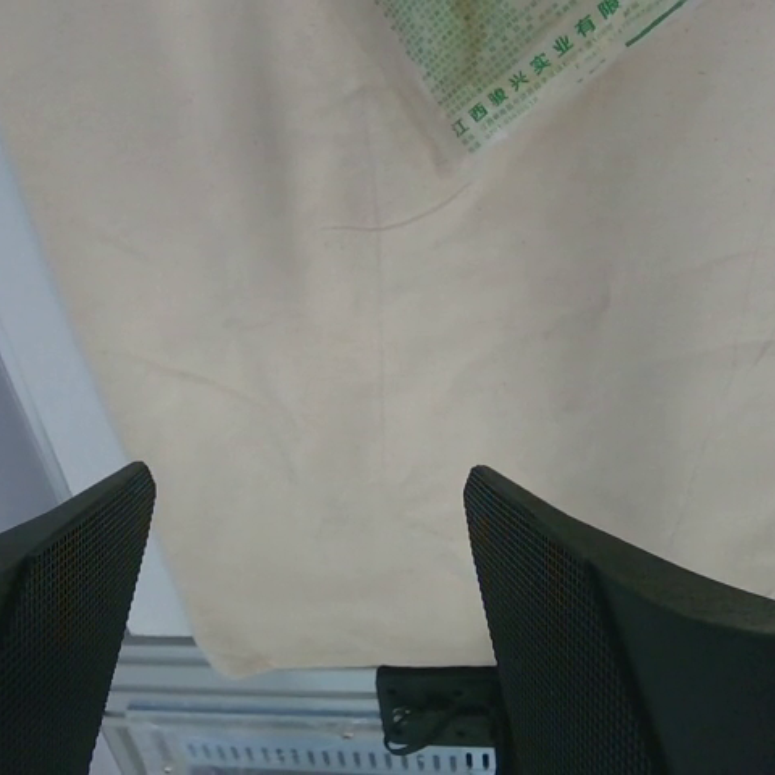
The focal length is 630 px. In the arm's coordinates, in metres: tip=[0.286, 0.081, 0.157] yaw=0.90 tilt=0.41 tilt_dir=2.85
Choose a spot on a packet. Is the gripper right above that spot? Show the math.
Packet: pixel (512, 67)
Going straight down, the gripper lands at: (362, 286)
Offset right in the image ≈ 0.048 m
Offset up in the image ≈ 0.086 m
Image right, in the arm's axes = (cos(yaw), sin(yaw)) = (cos(0.90), sin(0.90)) = (0.622, 0.783)
Image up, in the arm's axes = (-sin(yaw), cos(yaw)) = (-0.783, 0.622)
Move = offset right · image right + offset up · image up = 0.048 · (0.622, 0.783) + 0.086 · (-0.783, 0.622) = (-0.037, 0.091) m
New position = tip + move = (0.286, 0.081) + (-0.037, 0.091) = (0.249, 0.172) m
Distance to move = √((-0.037)² + 0.091²) = 0.098 m
Lined up (within 0.02 m)? 0.098 ≥ 0.02, so no
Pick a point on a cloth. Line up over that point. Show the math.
Cloth: pixel (318, 323)
Going straight down, the gripper lands at: (362, 286)
Offset right in the image ≈ -0.020 m
Offset up in the image ≈ -0.018 m
Image right, in the arm's axes = (cos(yaw), sin(yaw)) = (cos(0.90), sin(0.90)) = (0.622, 0.783)
Image up, in the arm's axes = (-sin(yaw), cos(yaw)) = (-0.783, 0.622)
Move = offset right · image right + offset up · image up = -0.020 · (0.622, 0.783) + (-0.018) · (-0.783, 0.622) = (0.002, -0.027) m
New position = tip + move = (0.286, 0.081) + (0.002, -0.027) = (0.288, 0.054) m
Distance to move = √(0.002² + (-0.027)²) = 0.027 m
Lined up before moving (within 0.02 m)? 0.027 ≥ 0.02, so no
